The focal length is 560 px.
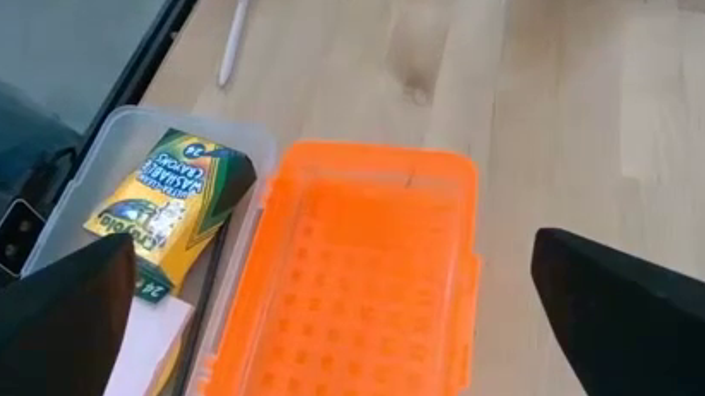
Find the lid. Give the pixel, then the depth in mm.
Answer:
[345, 302], 369 mm

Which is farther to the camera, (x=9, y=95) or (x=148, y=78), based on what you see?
(x=9, y=95)

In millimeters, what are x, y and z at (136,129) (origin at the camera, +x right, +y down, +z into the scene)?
(-168, -53, 411)

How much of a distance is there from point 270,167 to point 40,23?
1.639 meters

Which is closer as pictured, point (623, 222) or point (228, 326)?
point (228, 326)

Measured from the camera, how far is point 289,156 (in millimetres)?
400

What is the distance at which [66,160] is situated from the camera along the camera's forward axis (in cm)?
41.0

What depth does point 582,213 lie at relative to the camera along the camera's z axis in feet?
1.343

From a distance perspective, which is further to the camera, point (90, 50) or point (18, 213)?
point (90, 50)

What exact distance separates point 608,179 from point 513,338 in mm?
145

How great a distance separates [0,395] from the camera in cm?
6.1

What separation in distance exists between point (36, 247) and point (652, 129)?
455mm

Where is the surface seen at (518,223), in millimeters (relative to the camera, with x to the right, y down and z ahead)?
(114, 17, 404)

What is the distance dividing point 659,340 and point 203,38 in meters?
0.478

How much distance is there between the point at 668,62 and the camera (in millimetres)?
480

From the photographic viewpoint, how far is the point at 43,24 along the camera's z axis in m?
1.639

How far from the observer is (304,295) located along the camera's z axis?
0.371 metres

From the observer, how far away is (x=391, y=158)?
39.7 centimetres
